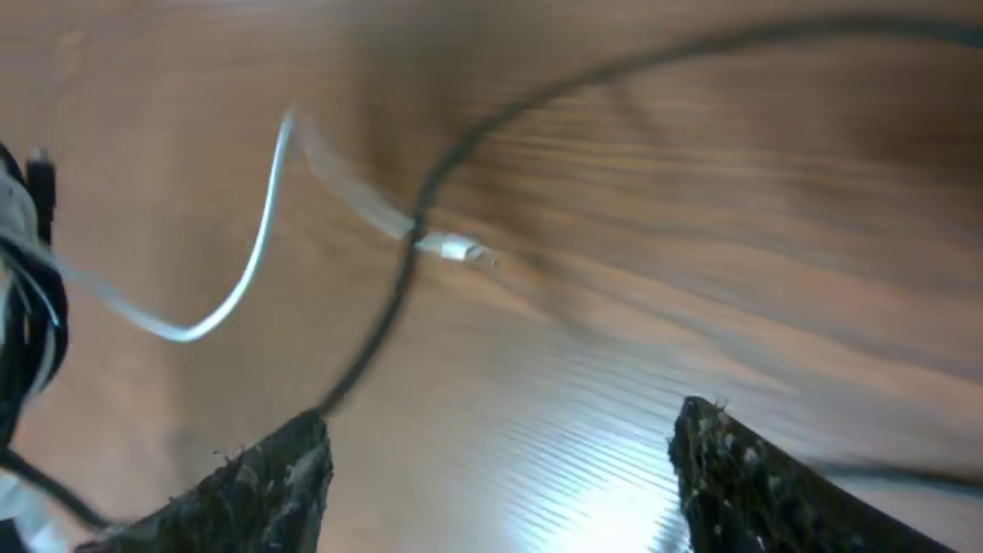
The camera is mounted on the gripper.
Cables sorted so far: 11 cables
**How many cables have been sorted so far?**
So far, 11 cables have been sorted.

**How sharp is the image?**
Mostly blurry, with soft detail.

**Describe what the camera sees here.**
Two dark, rough-looking gripper fingers reach in from the bottom of the view over a brown, wood-like surface. A black cable curves across the surface, and a thin white cable loops in from a bundle of black and white cables on the left. A small, shiny pale tip lies near the middle, by the black cable.

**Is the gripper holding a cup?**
No, there is no cup between the fingers.

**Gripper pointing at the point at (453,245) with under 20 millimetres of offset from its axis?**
No

